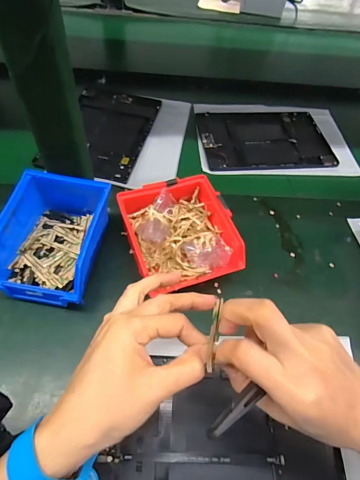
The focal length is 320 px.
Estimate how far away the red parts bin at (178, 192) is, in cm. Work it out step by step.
Opposite edges: (160, 182), (193, 285)
Physical span ≈ 13.8 cm
Span in pixels = √((193 − 160)² + (285 − 182)²) = 108 px
Depth = focal length × physical span / span in pixels = 320 × 13.8 / 108 = 40.9 cm
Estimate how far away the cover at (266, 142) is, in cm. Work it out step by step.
Opposite edges: (201, 142), (324, 138)
Physical span ≈ 22.9 cm
Span in pixels = √((324 − 201)² + (142 − 138)²) = 123 px
Depth = focal length × physical span / span in pixels = 320 × 22.9 / 123 = 59.6 cm
